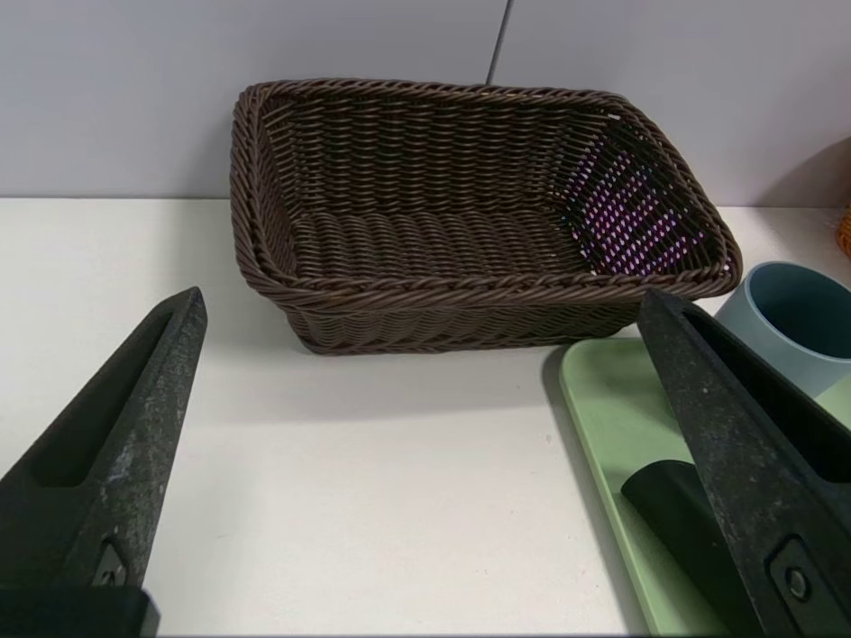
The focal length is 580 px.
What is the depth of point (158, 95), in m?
0.402
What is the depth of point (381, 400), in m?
0.368
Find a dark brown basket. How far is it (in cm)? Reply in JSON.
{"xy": [469, 217], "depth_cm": 47.5}
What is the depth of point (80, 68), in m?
0.381
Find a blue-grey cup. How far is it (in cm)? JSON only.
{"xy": [805, 323], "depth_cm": 34.2}
